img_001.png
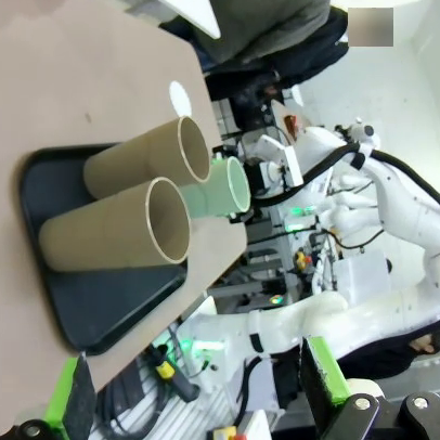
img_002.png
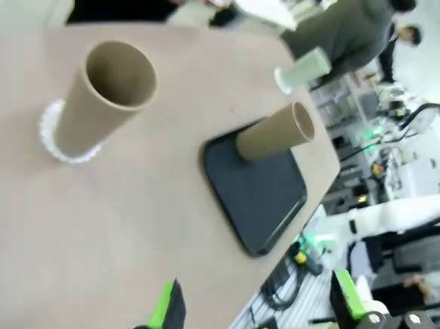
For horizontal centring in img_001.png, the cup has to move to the right.
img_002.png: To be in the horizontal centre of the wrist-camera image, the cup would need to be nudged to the left.
